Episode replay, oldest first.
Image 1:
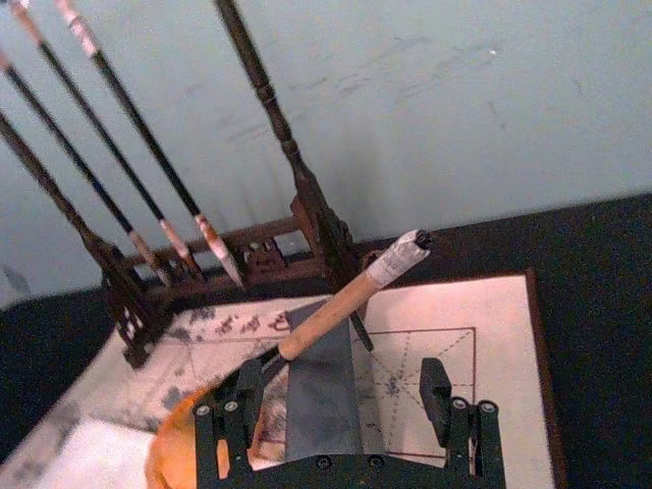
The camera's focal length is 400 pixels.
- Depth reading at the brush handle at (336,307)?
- 0.219 m.
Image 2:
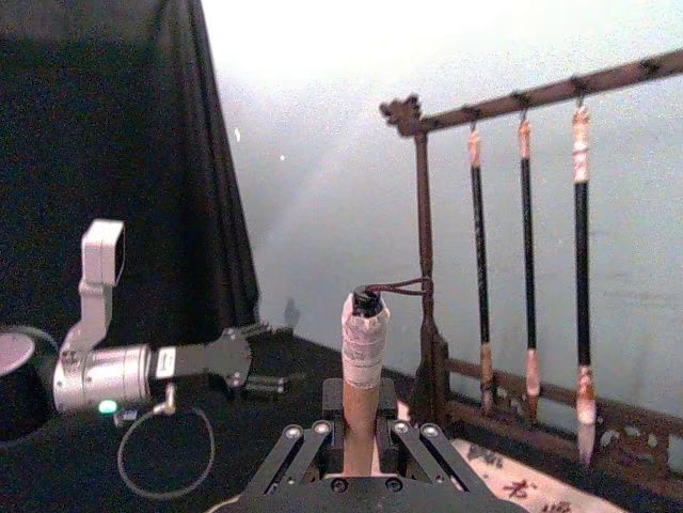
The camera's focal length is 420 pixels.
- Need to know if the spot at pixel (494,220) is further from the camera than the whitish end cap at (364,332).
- Yep.
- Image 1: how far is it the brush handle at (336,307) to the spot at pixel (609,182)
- 0.293 m.
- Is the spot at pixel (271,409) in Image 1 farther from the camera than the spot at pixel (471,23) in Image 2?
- Nope.
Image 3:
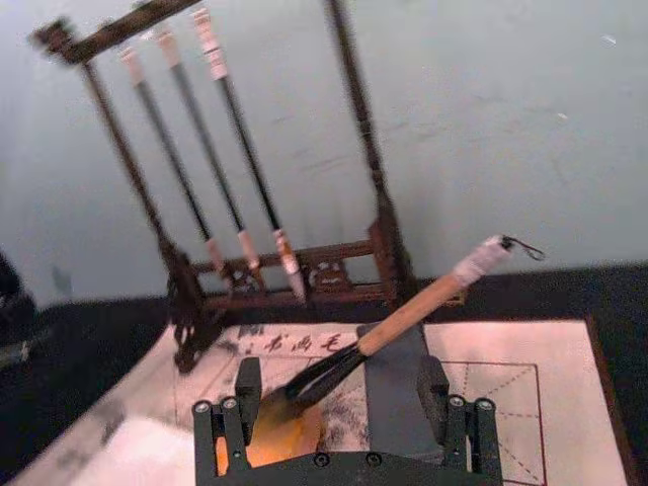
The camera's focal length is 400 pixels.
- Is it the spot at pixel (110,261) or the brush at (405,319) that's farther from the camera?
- The spot at pixel (110,261).
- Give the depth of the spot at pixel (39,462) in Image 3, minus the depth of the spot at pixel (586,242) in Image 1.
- 0.067 m.
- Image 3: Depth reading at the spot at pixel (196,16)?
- 0.300 m.
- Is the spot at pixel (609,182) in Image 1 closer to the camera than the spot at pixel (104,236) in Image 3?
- Yep.
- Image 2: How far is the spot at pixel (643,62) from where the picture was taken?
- 0.259 m.
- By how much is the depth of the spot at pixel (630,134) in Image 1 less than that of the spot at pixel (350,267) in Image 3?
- 0.176 m.
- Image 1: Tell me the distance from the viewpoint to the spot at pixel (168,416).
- 0.327 m.
